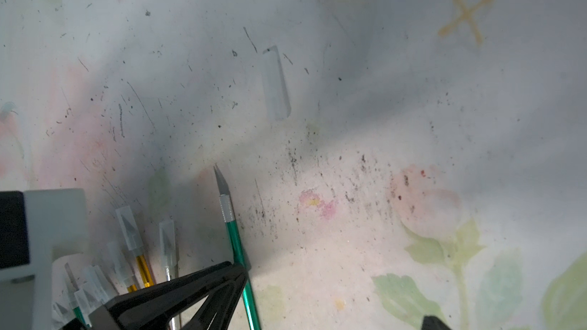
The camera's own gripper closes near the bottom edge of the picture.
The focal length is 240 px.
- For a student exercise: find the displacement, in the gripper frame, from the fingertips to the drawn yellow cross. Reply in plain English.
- To bring the fingertips to the drawn yellow cross, the gripper must move 3.2 inches to the right, 4.2 inches up and 3.3 inches forward.
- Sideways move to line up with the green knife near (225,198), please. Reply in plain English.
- In the left-right direction, the green knife near (225,198) is displaced from the claw by 2.6 inches to the left.
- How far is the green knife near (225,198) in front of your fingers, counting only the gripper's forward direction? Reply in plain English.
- Ignoring sideways offset, the green knife near (225,198) is ahead of the fingertips along the approach axis by 4.4 inches.
